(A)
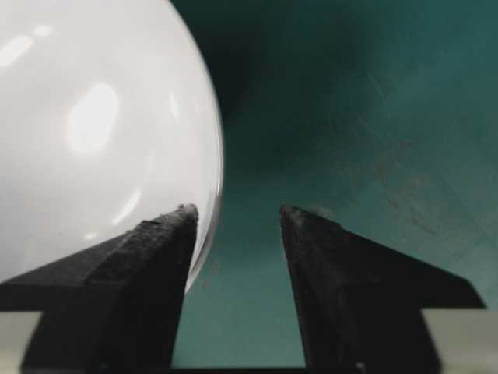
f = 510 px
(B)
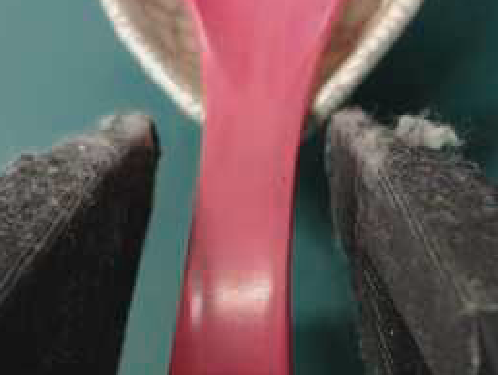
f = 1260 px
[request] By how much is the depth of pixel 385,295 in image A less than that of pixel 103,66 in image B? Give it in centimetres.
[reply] 13.5
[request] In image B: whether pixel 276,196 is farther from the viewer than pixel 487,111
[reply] No.
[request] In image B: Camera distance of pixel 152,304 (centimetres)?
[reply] 19.8
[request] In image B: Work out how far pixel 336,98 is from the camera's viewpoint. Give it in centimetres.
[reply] 18.8
